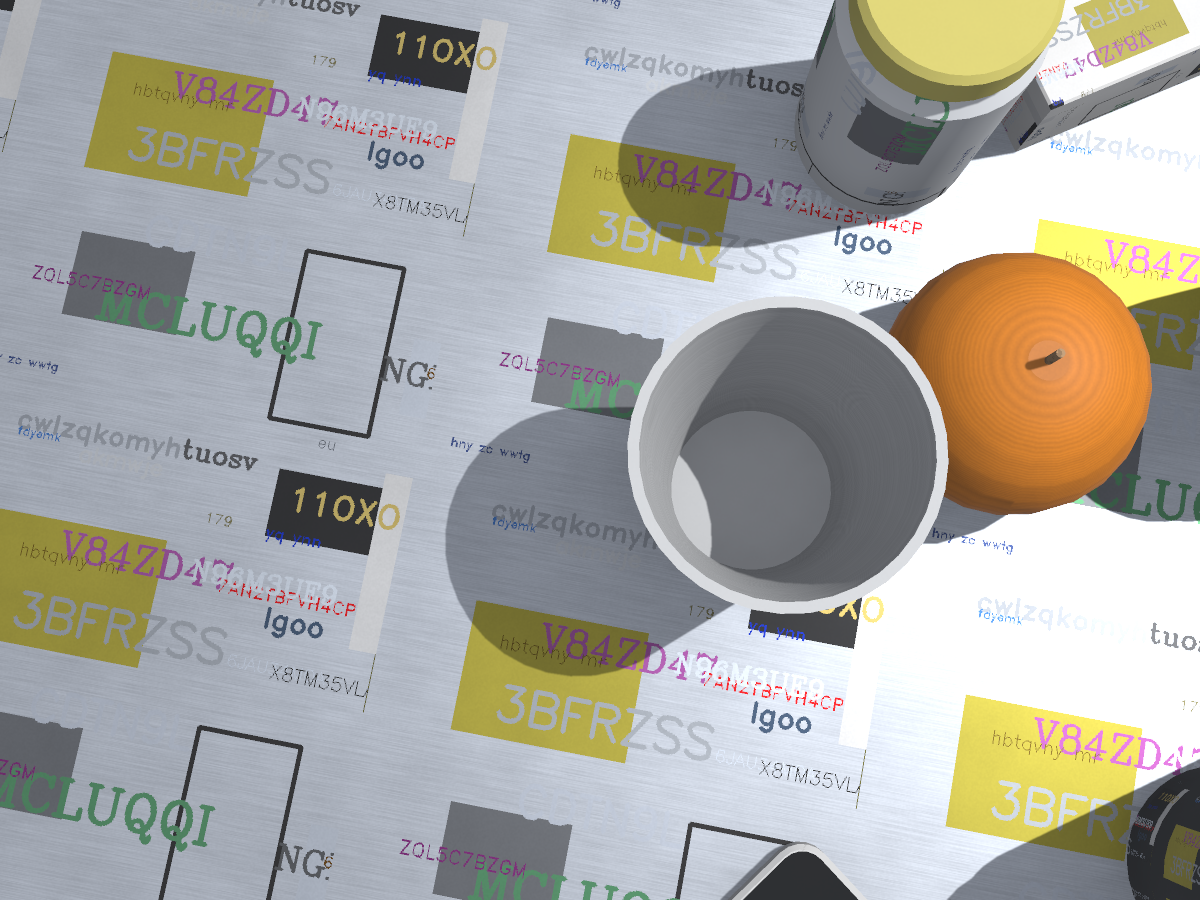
From the camera's viewpoint, the closer of pixel 977,325 and the cup near 787,455 is pixel 977,325.
The distance between the lens and pixel 1098,57 is 0.43 metres.
The estimated distance from pixel 1130,60 to the cup near 787,455 is 0.16 metres.
